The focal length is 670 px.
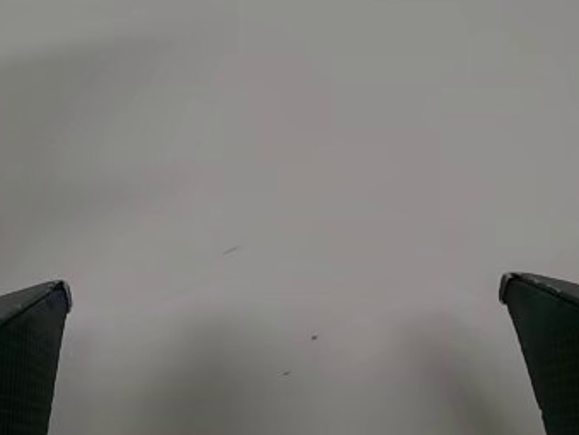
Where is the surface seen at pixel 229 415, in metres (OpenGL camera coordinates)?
(-0.011, -0.037, -0.124)

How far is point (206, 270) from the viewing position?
149 mm

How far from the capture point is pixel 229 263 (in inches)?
5.92

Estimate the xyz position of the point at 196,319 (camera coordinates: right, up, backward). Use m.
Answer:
(-0.020, -0.021, -0.139)

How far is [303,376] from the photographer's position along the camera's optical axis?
131 mm

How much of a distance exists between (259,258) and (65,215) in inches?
2.00

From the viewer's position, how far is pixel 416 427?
4.78 inches

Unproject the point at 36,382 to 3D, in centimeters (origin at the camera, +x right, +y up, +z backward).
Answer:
(-3.3, -2.2, -8.4)

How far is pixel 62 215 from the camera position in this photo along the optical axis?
162 mm

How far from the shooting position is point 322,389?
0.128 meters

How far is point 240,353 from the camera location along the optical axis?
0.134 meters

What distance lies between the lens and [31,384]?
8.2cm

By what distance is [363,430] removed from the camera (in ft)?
0.400
